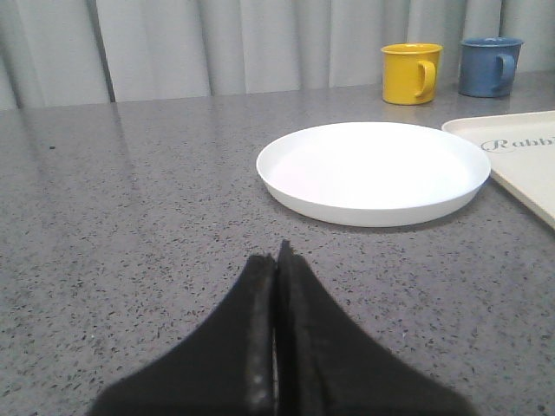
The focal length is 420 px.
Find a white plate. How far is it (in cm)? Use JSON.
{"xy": [349, 173], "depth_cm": 37.4}
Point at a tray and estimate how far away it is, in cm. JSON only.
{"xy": [517, 142], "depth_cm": 41.1}
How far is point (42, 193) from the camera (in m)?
0.38
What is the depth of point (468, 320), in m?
0.21
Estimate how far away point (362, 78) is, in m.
0.69
